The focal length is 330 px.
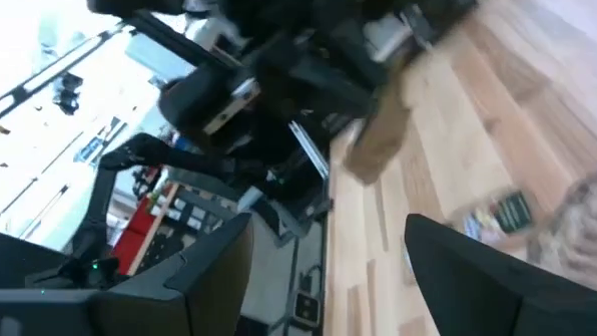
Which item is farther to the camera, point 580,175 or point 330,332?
point 330,332

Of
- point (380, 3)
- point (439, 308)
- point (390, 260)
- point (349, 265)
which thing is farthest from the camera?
point (349, 265)

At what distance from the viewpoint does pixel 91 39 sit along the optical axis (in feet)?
11.903

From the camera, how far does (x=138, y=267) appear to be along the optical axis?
112.28 inches

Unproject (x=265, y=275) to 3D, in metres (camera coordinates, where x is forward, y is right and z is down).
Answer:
(2.836, -0.285, 0.939)

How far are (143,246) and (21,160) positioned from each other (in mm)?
2498

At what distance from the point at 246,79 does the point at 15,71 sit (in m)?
4.144

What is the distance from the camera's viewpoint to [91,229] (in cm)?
64.5

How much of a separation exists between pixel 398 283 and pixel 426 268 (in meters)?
0.340

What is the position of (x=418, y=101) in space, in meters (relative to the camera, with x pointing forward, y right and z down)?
(0.562, 0.208, -0.115)

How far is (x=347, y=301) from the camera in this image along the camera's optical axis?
46.2 cm

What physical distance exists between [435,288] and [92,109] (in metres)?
5.235

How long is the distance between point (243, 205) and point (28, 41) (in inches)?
134.19

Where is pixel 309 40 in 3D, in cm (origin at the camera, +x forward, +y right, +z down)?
(20.9, 0.7, -8.2)

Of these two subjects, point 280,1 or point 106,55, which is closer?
point 280,1

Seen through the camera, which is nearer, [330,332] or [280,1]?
[280,1]

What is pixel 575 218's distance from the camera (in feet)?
0.872

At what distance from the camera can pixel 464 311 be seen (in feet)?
0.244

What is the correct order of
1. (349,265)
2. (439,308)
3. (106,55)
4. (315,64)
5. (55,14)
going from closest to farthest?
(439,308) < (315,64) < (349,265) < (55,14) < (106,55)

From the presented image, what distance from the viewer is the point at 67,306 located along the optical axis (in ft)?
0.117

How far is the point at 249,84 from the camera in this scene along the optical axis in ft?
0.666

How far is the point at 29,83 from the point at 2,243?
7.542ft

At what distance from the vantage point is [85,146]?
14.736 ft
